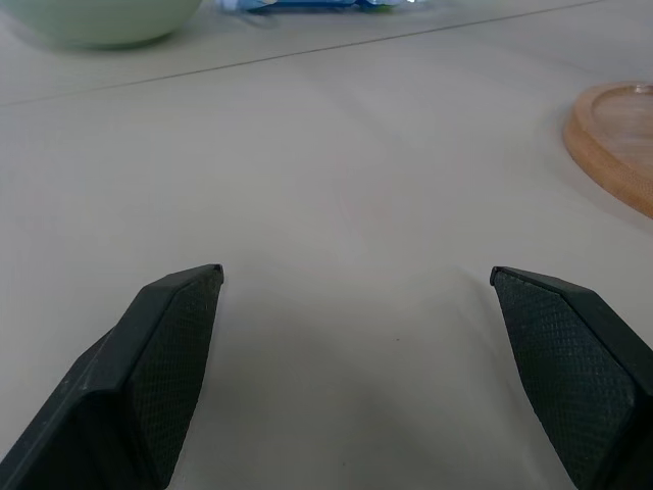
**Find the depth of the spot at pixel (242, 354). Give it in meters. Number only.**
0.098

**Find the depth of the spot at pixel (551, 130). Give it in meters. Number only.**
0.197

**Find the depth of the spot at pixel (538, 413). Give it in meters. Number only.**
0.080

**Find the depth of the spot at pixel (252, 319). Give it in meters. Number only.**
0.106

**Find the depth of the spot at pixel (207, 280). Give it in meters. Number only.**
0.091

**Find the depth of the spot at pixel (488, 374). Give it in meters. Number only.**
0.099

